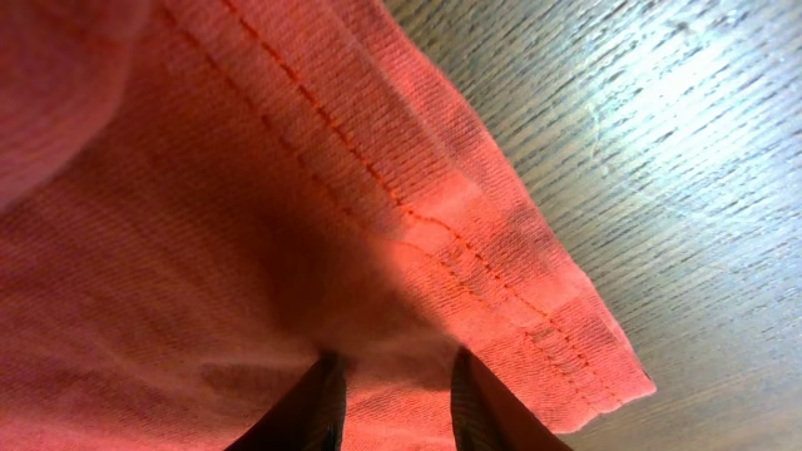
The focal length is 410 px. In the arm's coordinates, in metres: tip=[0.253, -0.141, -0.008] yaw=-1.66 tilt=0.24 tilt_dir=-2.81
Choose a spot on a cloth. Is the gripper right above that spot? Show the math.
Cloth: at (268, 208)
Going straight down, the gripper lands at: (396, 372)
Gap right in the image: about -0.022 m
Gap up in the image: about 0.045 m
Image right, in the arm's axes = (cos(yaw), sin(yaw)) = (cos(-1.66), sin(-1.66)) = (-0.089, -0.996)
Image up, in the arm's axes = (-sin(yaw), cos(yaw)) = (0.996, -0.089)
Move = gap right * image right + gap up * image up = -0.022 * (-0.089, -0.996) + 0.045 * (0.996, -0.089) = (0.047, 0.018) m
Target = tip + move = (0.253, -0.141) + (0.047, 0.018) = (0.300, -0.123) m
Length of the move = sqrt(0.047^2 + 0.018^2) = 0.050 m
Lined up (within 0.02 m)? 0.050 >= 0.02, so no
